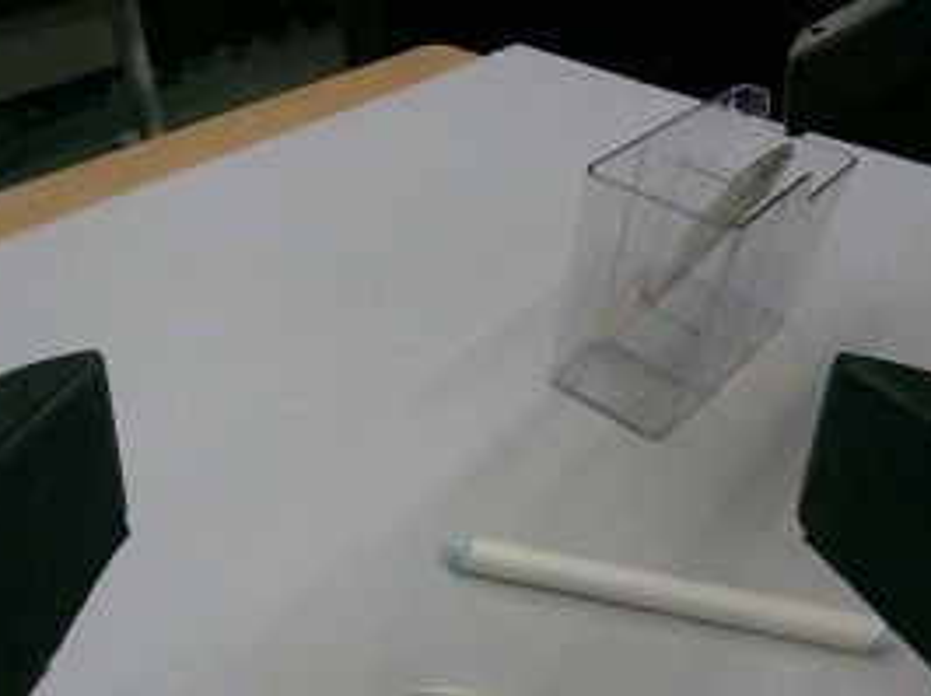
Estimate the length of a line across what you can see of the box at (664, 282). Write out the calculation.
Actual size ≈ 16.5 cm
Edge pixels: (593, 407), (768, 100)
Size in the image = sqrt((768 - 593)^2 + (407 - 100)^2) = 353 px
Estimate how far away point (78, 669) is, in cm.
24.5
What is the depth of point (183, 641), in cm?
25.2
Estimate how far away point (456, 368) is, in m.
0.355
